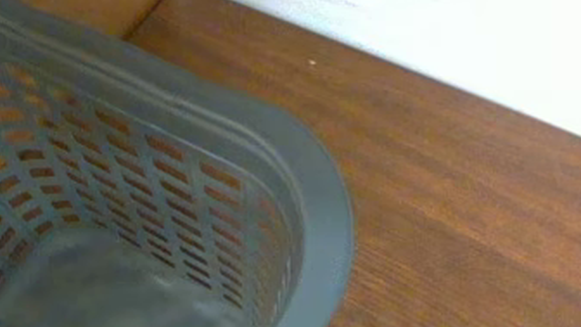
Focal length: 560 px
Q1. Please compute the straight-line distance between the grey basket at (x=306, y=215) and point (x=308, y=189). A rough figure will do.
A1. 11 millimeters

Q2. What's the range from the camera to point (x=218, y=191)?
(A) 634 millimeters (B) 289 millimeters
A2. (B)

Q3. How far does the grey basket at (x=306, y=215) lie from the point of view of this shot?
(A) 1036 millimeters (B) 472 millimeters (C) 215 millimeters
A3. (C)

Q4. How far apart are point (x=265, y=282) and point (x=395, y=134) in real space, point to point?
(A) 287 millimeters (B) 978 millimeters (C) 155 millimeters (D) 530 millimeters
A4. (A)

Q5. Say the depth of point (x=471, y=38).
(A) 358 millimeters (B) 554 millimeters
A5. (B)

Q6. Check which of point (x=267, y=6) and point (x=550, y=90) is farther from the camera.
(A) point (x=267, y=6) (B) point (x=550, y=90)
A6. (A)

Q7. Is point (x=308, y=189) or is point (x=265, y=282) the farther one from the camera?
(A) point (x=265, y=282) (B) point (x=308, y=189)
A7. (A)

